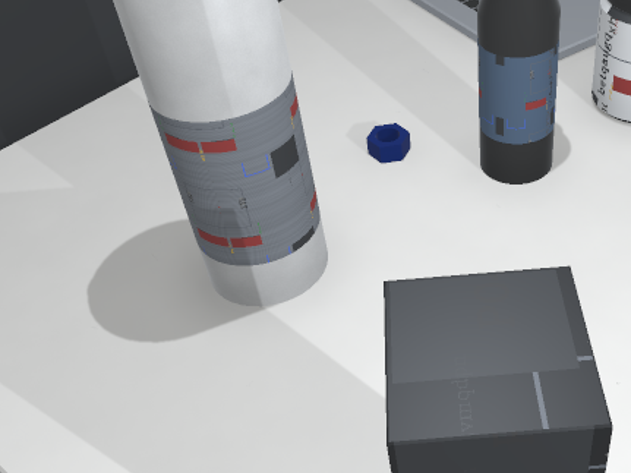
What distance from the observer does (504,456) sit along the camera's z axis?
0.823ft

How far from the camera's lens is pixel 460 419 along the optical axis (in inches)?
9.84

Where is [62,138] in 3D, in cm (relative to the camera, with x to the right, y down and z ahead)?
(-22.9, -9.0, 77.7)

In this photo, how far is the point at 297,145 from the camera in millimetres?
518

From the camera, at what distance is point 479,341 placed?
27.2 cm

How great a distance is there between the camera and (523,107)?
0.583 metres

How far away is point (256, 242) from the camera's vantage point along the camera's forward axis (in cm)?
53.6

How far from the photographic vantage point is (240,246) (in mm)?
538

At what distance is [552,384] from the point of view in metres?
0.254

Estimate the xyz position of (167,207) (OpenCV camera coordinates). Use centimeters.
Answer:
(-11.8, -2.4, 67.7)

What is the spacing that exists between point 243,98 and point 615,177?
32.0cm

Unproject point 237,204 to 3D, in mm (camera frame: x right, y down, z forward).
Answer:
(-48, -20, 514)

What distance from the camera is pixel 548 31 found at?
54.8 cm
